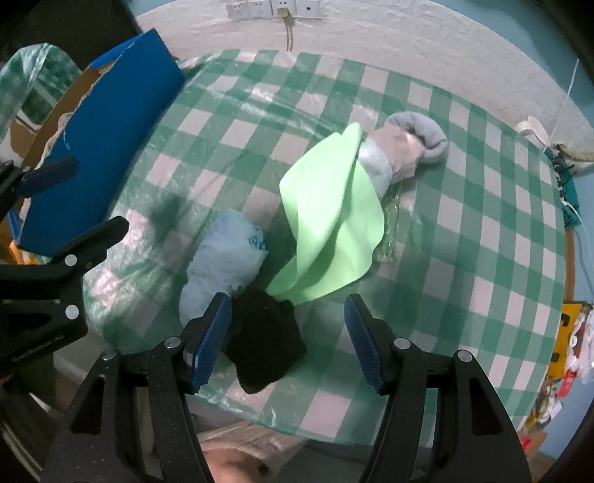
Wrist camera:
(1) Give the depth of the surface at <419, 216> relative to the camera. Answer in a sentence.
Solution: I'd say 7.5 in.
(2) camera to the surface at <261, 298> distance pls
Answer in a sentence.
Solution: The depth is 5.6 in.
(3) Judging from the image, how far is the surface at <442, 282> from the surface at <440, 359>? Tell me briefly.
Solution: Estimated: 5.3 in.
(4) Depth estimate for the surface at <440, 359>, please. Answer in a sentence.
Solution: The surface at <440, 359> sits about 2.6 in away.
